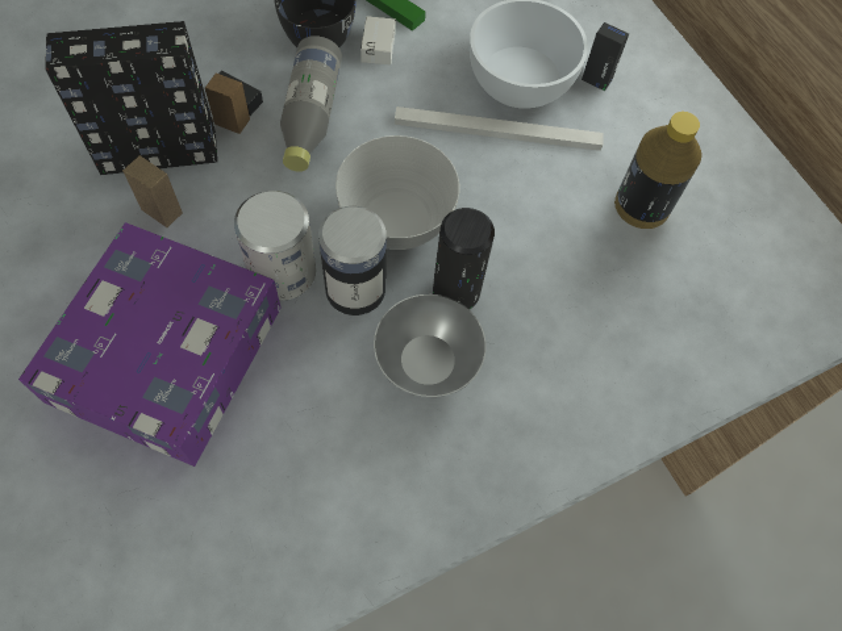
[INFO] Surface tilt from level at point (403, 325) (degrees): 50
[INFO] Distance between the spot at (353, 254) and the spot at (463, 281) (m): 0.120
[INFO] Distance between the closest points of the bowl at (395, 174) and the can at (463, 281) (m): 0.021
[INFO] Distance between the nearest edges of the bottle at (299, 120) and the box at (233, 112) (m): 0.045
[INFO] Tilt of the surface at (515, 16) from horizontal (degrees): 80
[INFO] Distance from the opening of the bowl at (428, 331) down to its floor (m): 0.041
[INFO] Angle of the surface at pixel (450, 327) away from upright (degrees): 43
